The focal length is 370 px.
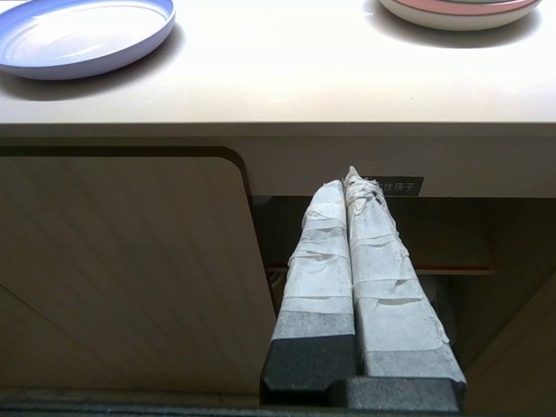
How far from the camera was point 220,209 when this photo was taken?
1.356ft

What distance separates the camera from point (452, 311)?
2.829 feet

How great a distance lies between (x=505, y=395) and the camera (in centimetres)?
62.8

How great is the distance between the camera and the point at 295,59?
1.231 feet

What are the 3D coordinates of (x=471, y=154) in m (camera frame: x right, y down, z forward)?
(0.178, -0.050, 0.328)

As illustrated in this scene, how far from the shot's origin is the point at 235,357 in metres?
0.812

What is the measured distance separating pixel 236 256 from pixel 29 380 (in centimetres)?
97.8

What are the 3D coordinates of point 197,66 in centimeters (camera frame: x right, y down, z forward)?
(-8.0, -14.1, 38.0)

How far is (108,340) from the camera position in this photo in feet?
2.574

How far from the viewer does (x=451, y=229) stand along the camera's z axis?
74.0 cm

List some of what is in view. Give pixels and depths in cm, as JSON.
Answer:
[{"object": "cabinet", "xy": [86, 255], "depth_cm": 51.8}]

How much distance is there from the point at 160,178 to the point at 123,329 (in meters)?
0.463

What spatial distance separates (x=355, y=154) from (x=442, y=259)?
1.519 feet

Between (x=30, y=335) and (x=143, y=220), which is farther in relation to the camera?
(x=30, y=335)

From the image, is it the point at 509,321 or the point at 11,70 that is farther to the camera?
the point at 509,321

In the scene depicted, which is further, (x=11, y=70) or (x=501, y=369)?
(x=501, y=369)

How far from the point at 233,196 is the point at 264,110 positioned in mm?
106

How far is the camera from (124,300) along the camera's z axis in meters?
0.624
